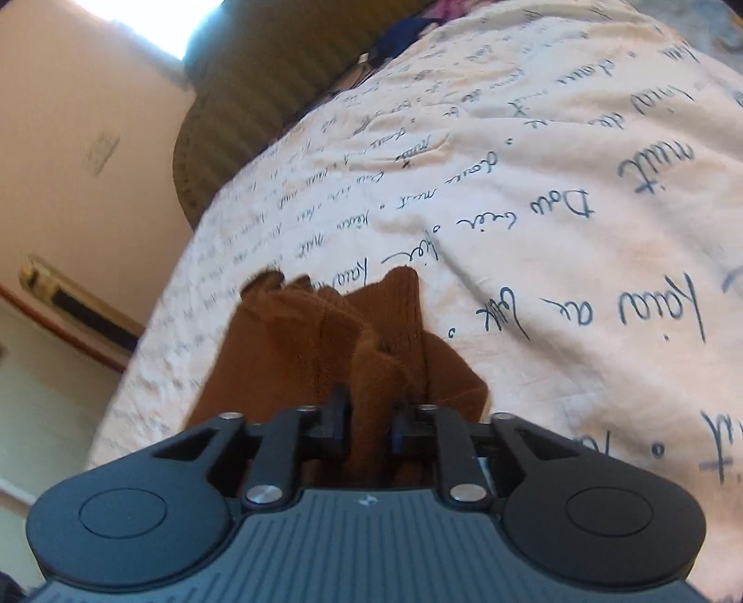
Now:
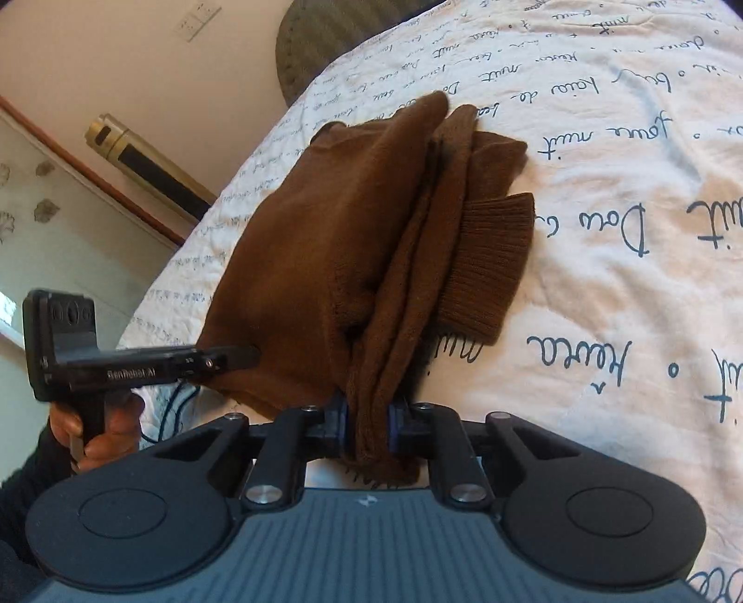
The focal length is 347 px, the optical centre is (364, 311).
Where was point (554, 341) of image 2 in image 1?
hidden
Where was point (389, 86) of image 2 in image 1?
[245, 246]
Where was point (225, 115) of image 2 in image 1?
[139, 247]
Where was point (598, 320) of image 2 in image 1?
hidden
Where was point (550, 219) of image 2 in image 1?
hidden
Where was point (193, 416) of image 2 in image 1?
hidden
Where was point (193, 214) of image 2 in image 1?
[127, 348]
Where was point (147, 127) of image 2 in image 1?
[73, 264]
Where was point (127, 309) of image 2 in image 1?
[82, 440]
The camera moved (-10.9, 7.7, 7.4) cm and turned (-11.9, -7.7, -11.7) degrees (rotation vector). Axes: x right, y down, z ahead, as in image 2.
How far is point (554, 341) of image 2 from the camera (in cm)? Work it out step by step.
Match in image 1: hidden, so can't triangulate
Estimated depth ≈ 11.4 cm
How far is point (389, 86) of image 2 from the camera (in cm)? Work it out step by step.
Match in image 1: (245, 246)
Lens distortion: too large to triangulate
Estimated depth ≈ 38.7 cm
